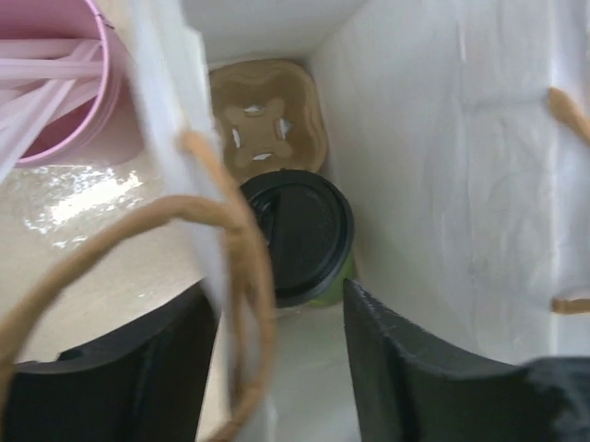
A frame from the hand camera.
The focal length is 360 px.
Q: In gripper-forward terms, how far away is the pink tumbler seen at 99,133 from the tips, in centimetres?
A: Around 8.9cm to go.
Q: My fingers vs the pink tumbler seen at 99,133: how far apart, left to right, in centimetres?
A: 10.3cm left or so.
